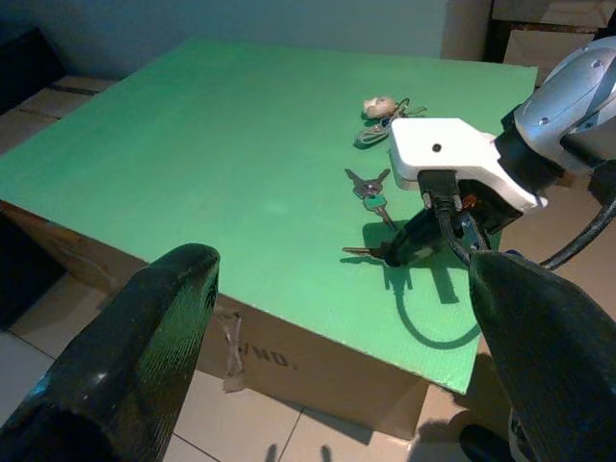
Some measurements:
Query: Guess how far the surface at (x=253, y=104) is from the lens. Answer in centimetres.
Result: 52.7 cm
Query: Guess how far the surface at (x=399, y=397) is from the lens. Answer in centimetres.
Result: 55.5 cm
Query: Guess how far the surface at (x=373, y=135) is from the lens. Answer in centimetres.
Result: 43.9 cm
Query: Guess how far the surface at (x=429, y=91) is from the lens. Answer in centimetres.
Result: 49.6 cm
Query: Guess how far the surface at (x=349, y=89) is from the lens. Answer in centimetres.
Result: 52.6 cm
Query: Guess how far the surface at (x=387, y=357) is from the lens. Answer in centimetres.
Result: 28.1 cm
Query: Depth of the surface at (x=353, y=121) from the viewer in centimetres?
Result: 47.5 cm
